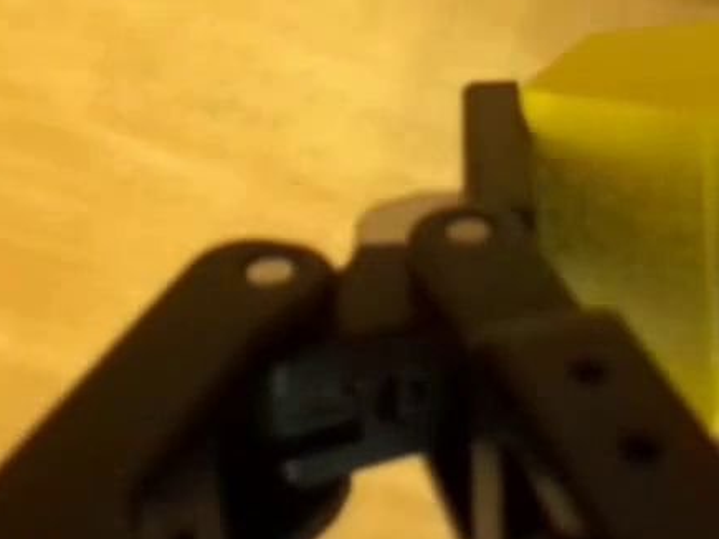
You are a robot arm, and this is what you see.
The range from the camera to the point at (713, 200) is 0.136 metres.
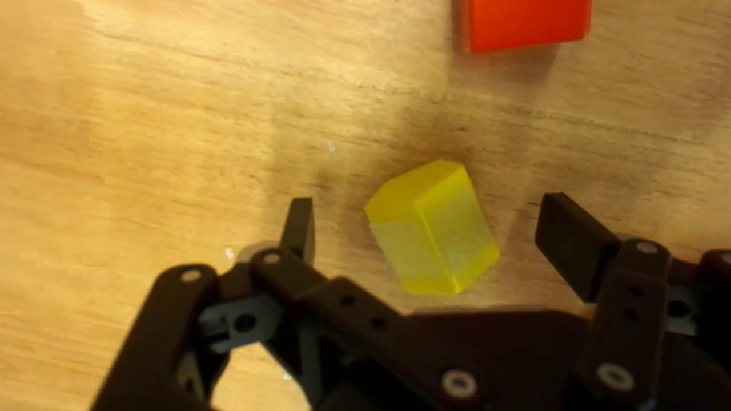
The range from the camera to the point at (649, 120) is 0.161 metres.
